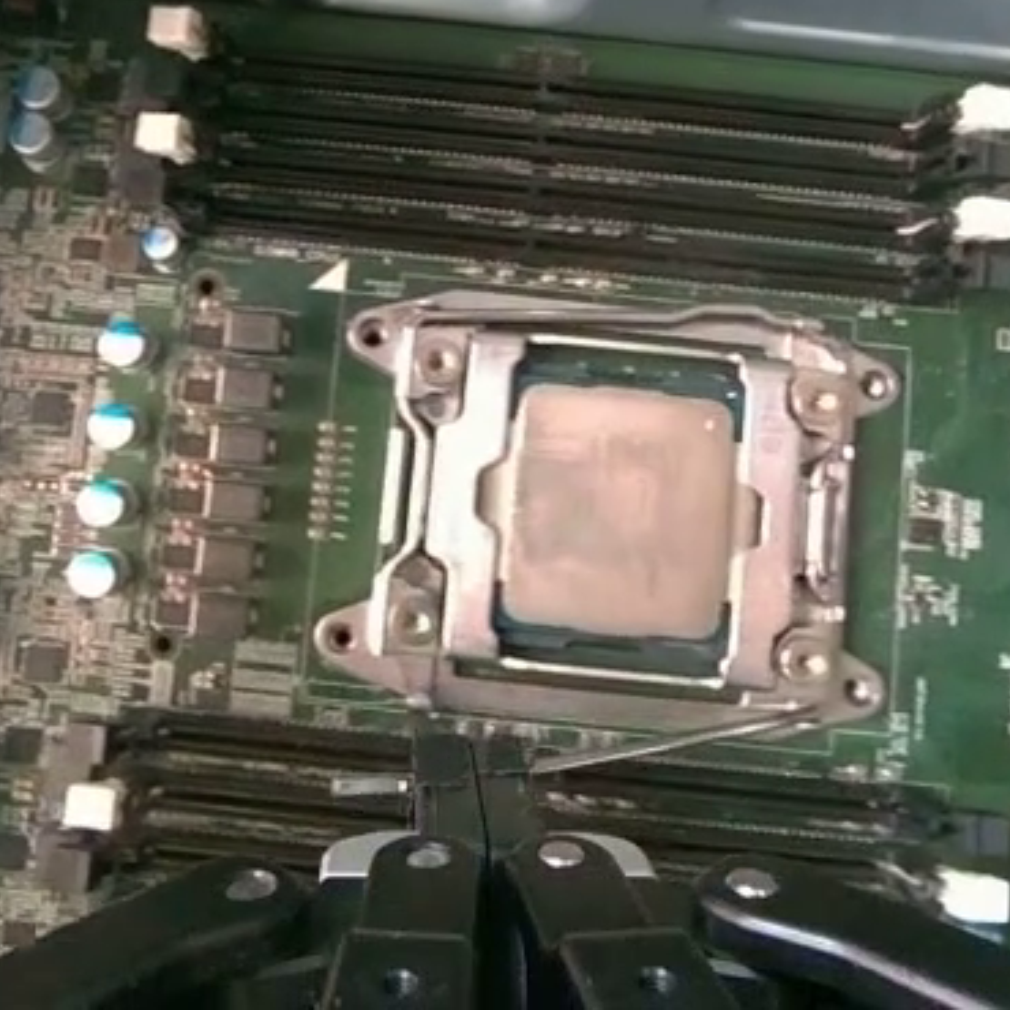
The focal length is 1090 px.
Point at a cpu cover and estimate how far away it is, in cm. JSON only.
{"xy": [787, 522], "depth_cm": 19.2}
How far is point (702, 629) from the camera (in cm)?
18.9
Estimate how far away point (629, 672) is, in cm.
19.1
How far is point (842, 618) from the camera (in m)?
0.191
